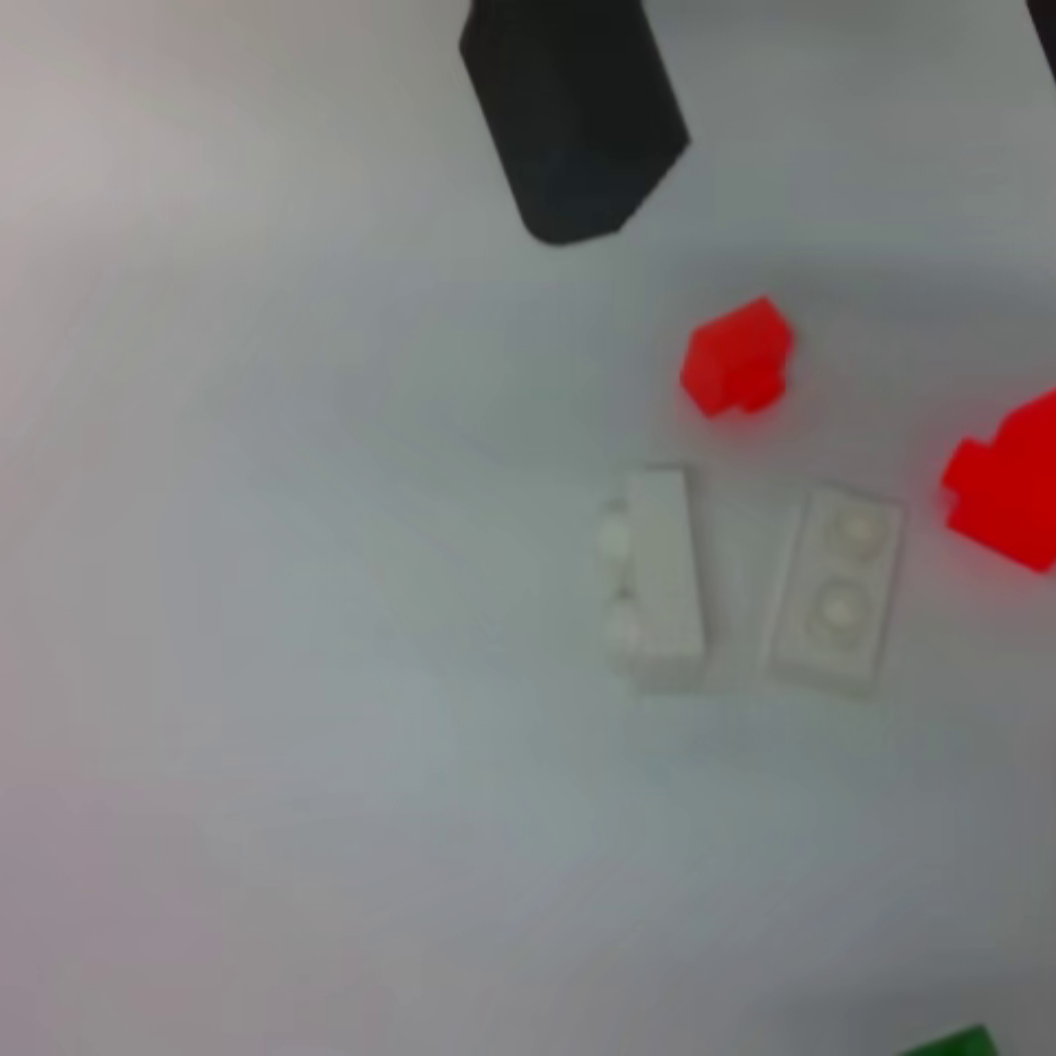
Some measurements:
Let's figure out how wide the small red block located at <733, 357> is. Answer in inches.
0.8 inches
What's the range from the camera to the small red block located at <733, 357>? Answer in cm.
21.7 centimetres
